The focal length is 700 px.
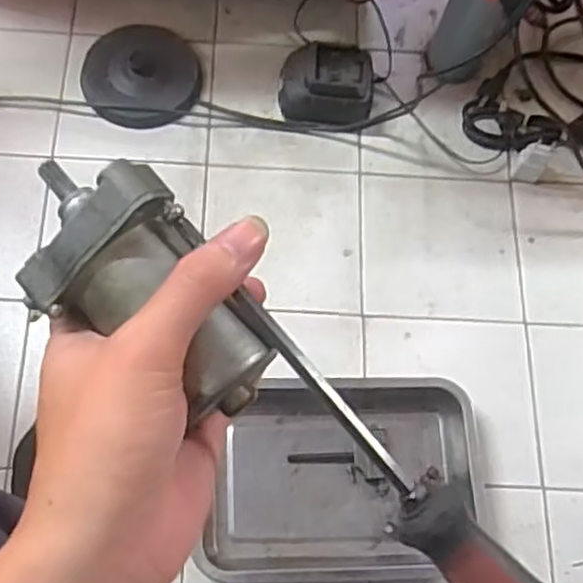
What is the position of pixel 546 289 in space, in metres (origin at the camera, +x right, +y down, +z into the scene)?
(0.312, -0.001, 0.890)

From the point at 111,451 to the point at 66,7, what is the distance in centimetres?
90.4

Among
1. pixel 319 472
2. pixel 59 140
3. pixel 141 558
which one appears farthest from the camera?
pixel 59 140

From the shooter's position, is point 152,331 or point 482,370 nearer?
point 152,331

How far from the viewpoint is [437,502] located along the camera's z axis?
0.25 metres

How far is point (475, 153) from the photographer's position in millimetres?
948

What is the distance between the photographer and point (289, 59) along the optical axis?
36.80 inches

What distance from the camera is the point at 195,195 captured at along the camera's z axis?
86.7cm

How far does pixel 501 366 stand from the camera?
84.1 centimetres

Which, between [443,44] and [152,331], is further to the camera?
[443,44]

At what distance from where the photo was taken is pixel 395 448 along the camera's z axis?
0.78 meters

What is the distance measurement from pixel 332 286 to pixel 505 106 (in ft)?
1.12

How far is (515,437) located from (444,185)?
1.083ft

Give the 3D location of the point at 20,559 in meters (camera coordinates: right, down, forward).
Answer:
(-0.085, 0.084, 0.211)

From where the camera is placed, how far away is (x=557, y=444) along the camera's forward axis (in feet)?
2.67

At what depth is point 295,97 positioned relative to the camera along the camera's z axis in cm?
90.7

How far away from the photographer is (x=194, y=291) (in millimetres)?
233

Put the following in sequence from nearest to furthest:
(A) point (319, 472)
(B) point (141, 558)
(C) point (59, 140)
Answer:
(B) point (141, 558) → (A) point (319, 472) → (C) point (59, 140)

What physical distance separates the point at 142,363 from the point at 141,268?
44mm

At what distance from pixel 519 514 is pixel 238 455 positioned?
31.6cm

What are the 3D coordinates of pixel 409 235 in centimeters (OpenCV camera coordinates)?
(14.6, -6.9, 89.9)

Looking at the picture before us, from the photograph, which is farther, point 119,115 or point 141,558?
point 119,115

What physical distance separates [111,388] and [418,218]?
72.7 cm
